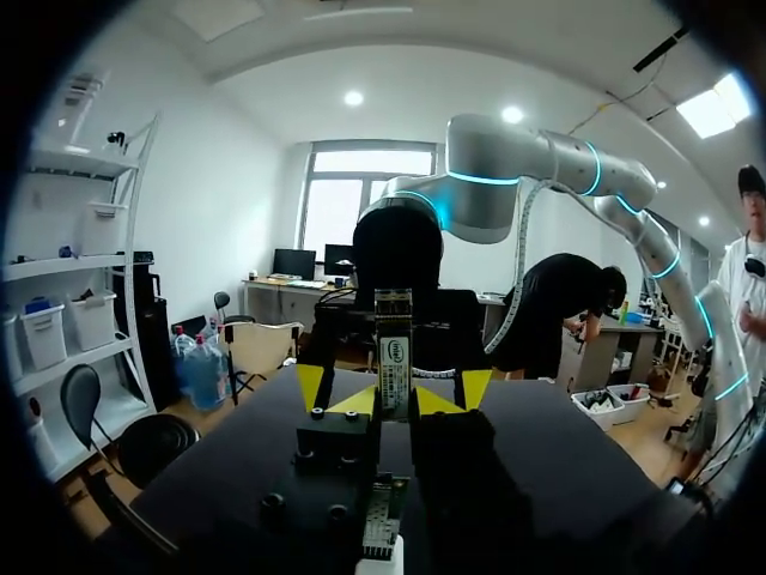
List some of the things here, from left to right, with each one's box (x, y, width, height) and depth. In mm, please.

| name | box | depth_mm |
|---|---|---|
| black chair | [214, 291, 42, 32] | 1890 |
| beige chair | [219, 322, 85, 84] | 1171 |
| wooden desk | [243, 278, 262, 66] | 2842 |
| black computer monitor | [272, 249, 44, 31] | 2895 |

